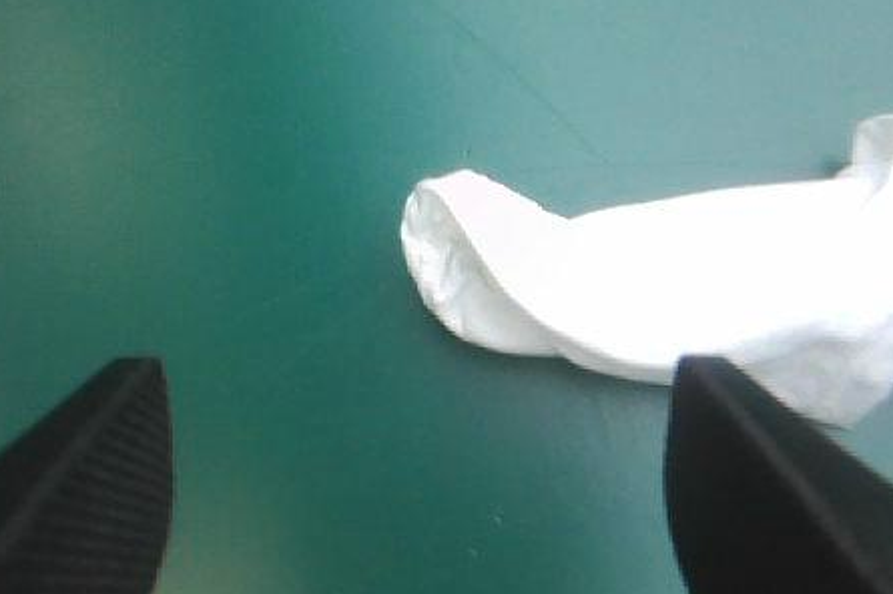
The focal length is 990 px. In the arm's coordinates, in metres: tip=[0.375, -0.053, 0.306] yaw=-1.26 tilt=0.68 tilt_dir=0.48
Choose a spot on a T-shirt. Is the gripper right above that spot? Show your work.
T-shirt: pixel (745, 275)
Spot straight below the gripper: (515, 459)
Error right in the image ~ 0.078 m
Error up in the image ~ 0.055 m
Image right, in the arm's axes = (cos(yaw), sin(yaw)) = (cos(-1.26), sin(-1.26)) = (0.306, -0.952)
Image up, in the arm's axes = (-sin(yaw), cos(yaw)) = (0.952, 0.306)
Move = error right * image right + error up * image up = 0.078 * (0.306, -0.952) + 0.055 * (0.952, 0.306) = (0.076, -0.057) m
Goal = tip + move = (0.375, -0.053) + (0.076, -0.057) = (0.451, -0.110) m
Distance to move = sqrt(0.076**2 + (-0.057)**2) = 0.095 m
Lined up (within 0.02 m)? 0.095 >= 0.02, so no
